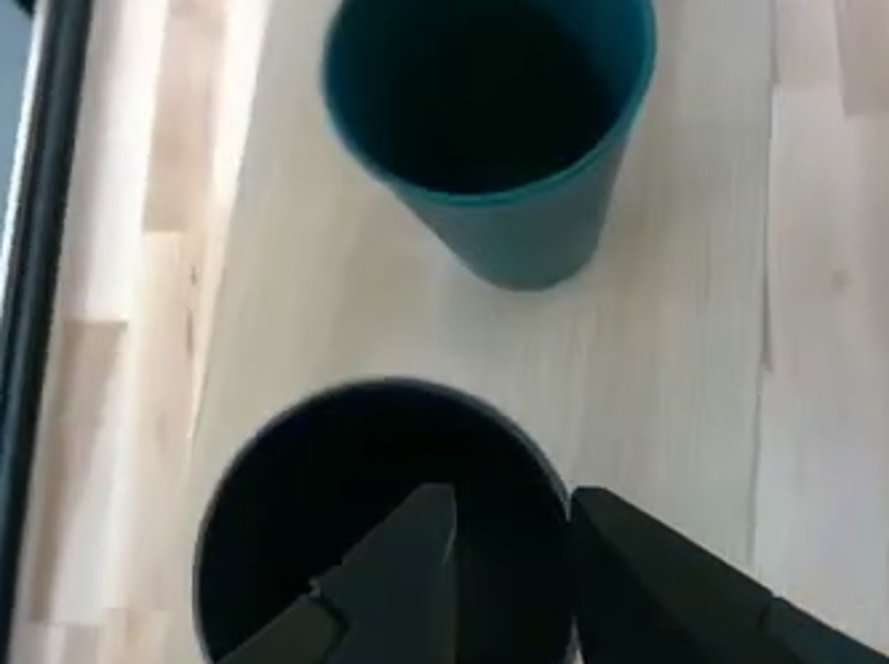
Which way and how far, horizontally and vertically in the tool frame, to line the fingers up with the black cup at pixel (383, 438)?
Left by 2.2 cm, down by 2.4 cm.
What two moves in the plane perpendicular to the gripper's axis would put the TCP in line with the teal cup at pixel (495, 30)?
Right by 0.7 cm, up by 6.3 cm.
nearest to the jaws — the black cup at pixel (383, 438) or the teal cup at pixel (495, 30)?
The black cup.
